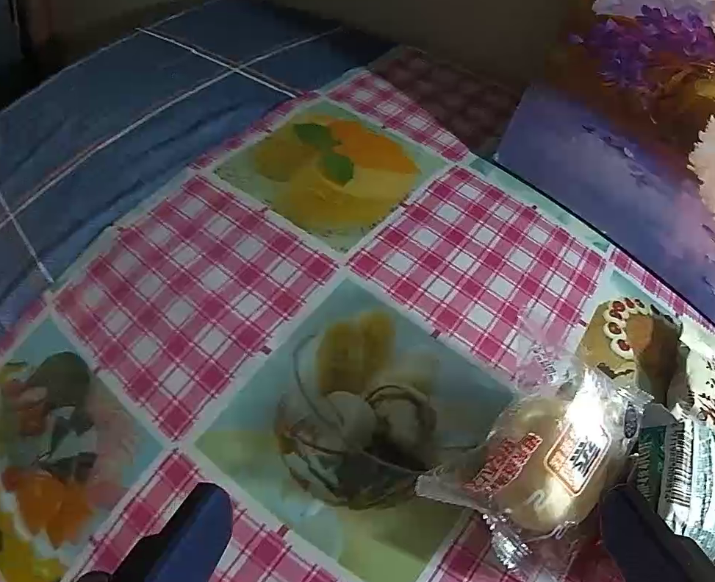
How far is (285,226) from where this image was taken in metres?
0.262

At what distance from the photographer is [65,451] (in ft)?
0.585

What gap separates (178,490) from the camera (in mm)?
175

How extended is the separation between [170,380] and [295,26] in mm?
402

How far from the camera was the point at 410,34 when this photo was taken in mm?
408

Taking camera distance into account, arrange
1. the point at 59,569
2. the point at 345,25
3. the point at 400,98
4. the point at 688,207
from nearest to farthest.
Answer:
the point at 59,569 < the point at 688,207 < the point at 400,98 < the point at 345,25

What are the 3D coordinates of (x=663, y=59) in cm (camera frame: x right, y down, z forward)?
(17.9, -15.4, 20.5)

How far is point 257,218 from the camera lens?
0.264 m

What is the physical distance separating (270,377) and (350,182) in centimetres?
13.9

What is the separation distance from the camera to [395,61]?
391 mm

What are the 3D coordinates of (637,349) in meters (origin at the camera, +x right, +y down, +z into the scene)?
(0.168, 0.031, 0.232)

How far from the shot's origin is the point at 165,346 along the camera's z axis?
0.702 feet

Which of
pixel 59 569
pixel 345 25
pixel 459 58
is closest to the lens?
pixel 59 569

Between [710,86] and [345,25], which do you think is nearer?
[710,86]

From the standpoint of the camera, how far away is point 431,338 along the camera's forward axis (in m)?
0.226

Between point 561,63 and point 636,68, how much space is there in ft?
0.166

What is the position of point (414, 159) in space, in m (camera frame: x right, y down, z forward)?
(0.037, -0.093, 0.306)

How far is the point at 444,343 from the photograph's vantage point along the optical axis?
22.5cm

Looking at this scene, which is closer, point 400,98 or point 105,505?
point 105,505

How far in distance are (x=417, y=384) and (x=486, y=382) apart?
0.117 ft

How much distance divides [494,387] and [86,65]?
0.512 m

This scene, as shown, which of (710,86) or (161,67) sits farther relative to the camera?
(161,67)

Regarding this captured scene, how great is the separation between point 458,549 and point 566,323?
0.463 feet
